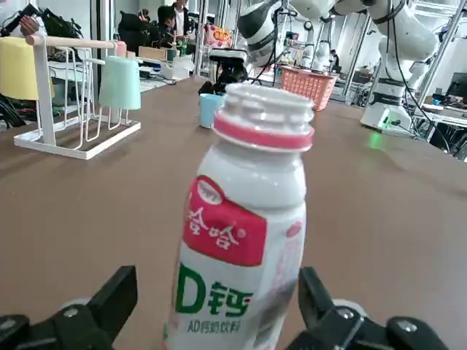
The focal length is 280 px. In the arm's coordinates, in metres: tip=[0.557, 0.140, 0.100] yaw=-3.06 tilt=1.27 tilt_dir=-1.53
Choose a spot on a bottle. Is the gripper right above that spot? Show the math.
Bottle: pixel (242, 242)
Going straight down, the gripper lands at: (219, 270)
Error right in the image ≈ 0.005 m
Error up in the image ≈ -0.033 m (as if seen from straight overhead; perspective puts the point's pixel above the landing spot)
Image right, in the arm's axes = (cos(yaw), sin(yaw)) = (cos(-3.06), sin(-3.06)) = (-0.997, -0.082)
Image up, in the arm's axes = (-sin(yaw), cos(yaw)) = (0.082, -0.997)
Move = error right * image right + error up * image up = 0.005 * (-0.997, -0.082) + (-0.033) * (0.082, -0.997) = (-0.008, 0.032) m
New position = tip + move = (0.557, 0.140) + (-0.008, 0.032) = (0.549, 0.172) m
Length of the move = sqrt((-0.008)^2 + 0.032^2) = 0.033 m
Lined up (within 0.02 m)? 0.033 >= 0.02, so no
